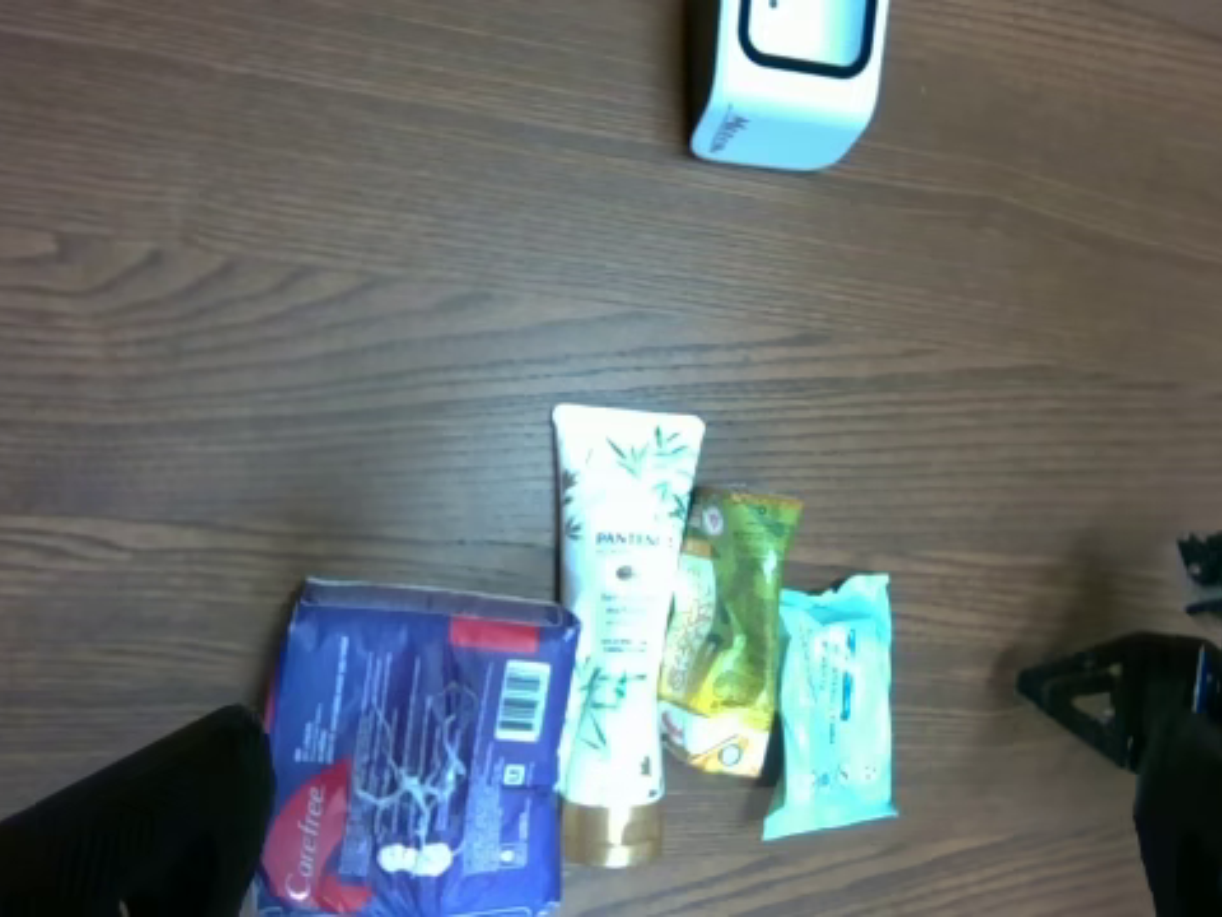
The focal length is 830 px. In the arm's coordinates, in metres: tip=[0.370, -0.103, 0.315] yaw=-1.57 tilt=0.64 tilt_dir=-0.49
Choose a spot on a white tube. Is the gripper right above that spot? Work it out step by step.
White tube: pixel (627, 449)
Where the gripper would land: (473, 599)
Offset right in the picture: about 0.074 m
Offset up in the picture: about 0.071 m
Picture right, in the arm's axes = (cos(yaw), sin(yaw)) = (cos(-1.57), sin(-1.57)) = (0.001, -1.000)
Picture up, in the arm's axes = (-sin(yaw), cos(yaw)) = (1.000, 0.001)
Move = offset right * picture right + offset up * picture up = 0.074 * (0.001, -1.000) + 0.071 * (1.000, 0.001) = (0.071, -0.074) m
New position = tip + move = (0.370, -0.103) + (0.071, -0.074) = (0.441, -0.177) m
Length of the move = sqrt(0.071^2 + (-0.074)^2) = 0.103 m
Lined up (within 0.02 m)? 0.103 >= 0.02, so no
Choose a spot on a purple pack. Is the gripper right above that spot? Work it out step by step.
Purple pack: pixel (418, 696)
Where the gripper would land: (473, 599)
Offset right in the picture: about -0.022 m
Offset up in the picture: about -0.038 m
Picture right, in the arm's axes = (cos(yaw), sin(yaw)) = (cos(-1.57), sin(-1.57)) = (0.001, -1.000)
Picture up, in the arm's axes = (-sin(yaw), cos(yaw)) = (1.000, 0.001)
Move = offset right * picture right + offset up * picture up = -0.022 * (0.001, -1.000) + (-0.038) * (1.000, 0.001) = (-0.038, 0.022) m
New position = tip + move = (0.370, -0.103) + (-0.038, 0.022) = (0.332, -0.081) m
Length of the move = sqrt((-0.038)^2 + 0.022^2) = 0.044 m
Lined up (within 0.02 m)? 0.044 >= 0.02, so no
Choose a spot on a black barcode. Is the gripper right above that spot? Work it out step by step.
Black barcode: pixel (525, 683)
Where the gripper would land: (473, 599)
Offset right in the picture: about 0.021 m
Offset up in the picture: about -0.035 m
Picture right, in the arm's axes = (cos(yaw), sin(yaw)) = (cos(-1.57), sin(-1.57)) = (0.001, -1.000)
Picture up, in the arm's axes = (-sin(yaw), cos(yaw)) = (1.000, 0.001)
Move = offset right * picture right + offset up * picture up = 0.021 * (0.001, -1.000) + (-0.035) * (1.000, 0.001) = (-0.035, -0.021) m
New position = tip + move = (0.370, -0.103) + (-0.035, -0.021) = (0.335, -0.124) m
Length of the move = sqrt((-0.035)^2 + (-0.021)^2) = 0.041 m
Lined up (within 0.02 m)? 0.041 >= 0.02, so no
